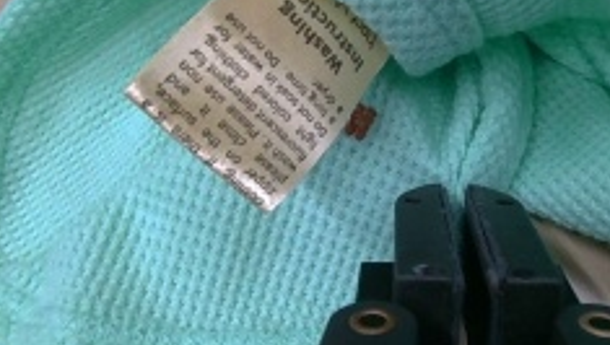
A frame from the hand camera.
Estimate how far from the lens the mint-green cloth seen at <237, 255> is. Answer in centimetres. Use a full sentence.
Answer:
The distance between the camera and the mint-green cloth seen at <237, 255> comes out to 10.3 cm.
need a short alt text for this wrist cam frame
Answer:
A gripper hovers by a mint-green textured fabric item with a washing instructions tag.
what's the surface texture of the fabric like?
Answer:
bumpy, waffle-like weave
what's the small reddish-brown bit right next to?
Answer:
It's right next to the edge of the printed label.
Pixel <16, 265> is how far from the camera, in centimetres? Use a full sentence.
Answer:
The estimated depth of pixel <16, 265> from the camera is 11.4 cm.
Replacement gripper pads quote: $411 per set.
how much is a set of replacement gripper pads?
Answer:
A set of replacement gripper pads is $411.
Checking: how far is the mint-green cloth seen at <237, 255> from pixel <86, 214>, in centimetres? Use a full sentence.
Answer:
The direct distance between the mint-green cloth seen at <237, 255> and pixel <86, 214> works out to 2.9 cm.
